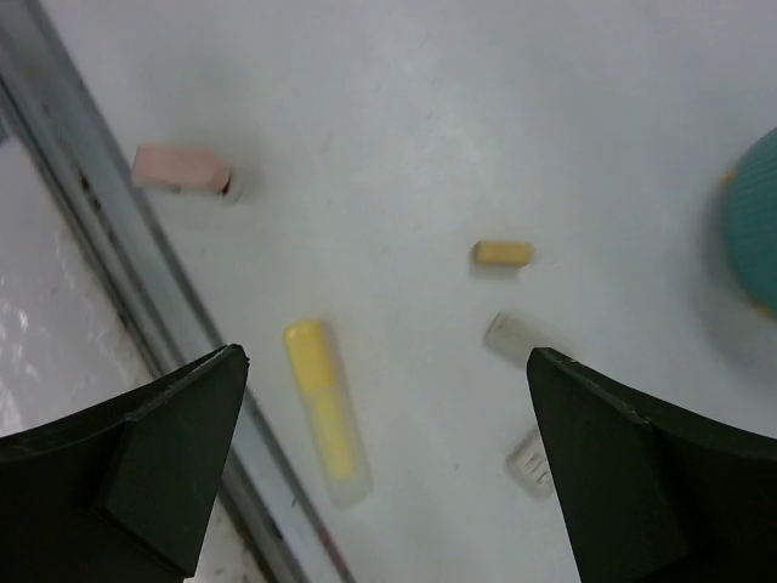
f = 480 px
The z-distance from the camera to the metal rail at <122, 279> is 32.2 cm.
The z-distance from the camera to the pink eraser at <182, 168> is 28.7 cm.
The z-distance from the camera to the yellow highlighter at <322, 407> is 30.5 cm.
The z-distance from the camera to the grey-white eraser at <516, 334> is 30.5 cm.
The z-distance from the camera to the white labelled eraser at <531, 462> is 29.5 cm.
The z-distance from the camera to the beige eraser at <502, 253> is 29.7 cm.
